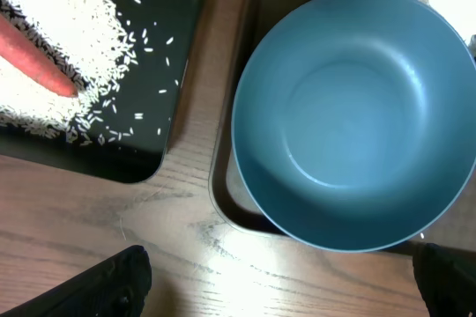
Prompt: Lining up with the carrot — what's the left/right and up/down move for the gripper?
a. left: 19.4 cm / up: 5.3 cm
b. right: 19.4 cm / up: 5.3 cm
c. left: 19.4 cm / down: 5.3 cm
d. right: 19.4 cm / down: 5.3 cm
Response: a

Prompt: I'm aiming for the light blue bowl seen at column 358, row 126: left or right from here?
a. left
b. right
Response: b

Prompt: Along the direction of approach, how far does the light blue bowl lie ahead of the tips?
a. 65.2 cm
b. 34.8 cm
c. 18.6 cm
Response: c

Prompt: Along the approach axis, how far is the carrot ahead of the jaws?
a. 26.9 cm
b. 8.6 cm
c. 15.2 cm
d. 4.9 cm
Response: c

